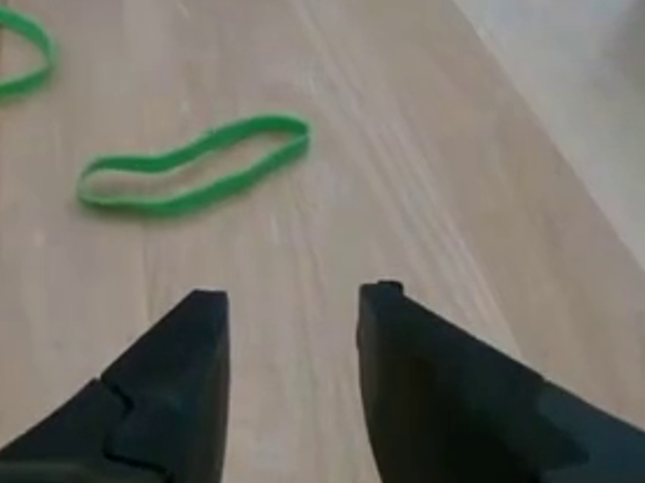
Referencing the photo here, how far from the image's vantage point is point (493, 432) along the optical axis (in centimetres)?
6.8

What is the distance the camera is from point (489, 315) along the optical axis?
0.714 feet

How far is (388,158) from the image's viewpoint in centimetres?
25.5

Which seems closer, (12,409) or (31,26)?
(12,409)

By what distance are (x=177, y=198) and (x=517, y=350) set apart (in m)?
0.103

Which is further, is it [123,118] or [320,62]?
[320,62]

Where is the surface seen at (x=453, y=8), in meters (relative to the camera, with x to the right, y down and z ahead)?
(0.055, -0.101, 0.331)

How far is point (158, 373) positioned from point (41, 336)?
124 mm

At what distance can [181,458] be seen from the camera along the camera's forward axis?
0.066 m

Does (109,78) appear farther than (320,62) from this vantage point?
No

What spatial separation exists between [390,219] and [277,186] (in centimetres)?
3.6

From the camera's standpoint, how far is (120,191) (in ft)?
0.738

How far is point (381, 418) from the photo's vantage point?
96 mm

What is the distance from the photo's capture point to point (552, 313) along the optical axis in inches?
8.76

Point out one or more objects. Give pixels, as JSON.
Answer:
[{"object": "bands", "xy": [219, 188]}]

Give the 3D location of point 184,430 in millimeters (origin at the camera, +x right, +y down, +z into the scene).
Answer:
(-12, 16, 67)

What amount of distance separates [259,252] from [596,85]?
0.530ft

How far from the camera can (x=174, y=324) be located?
91mm
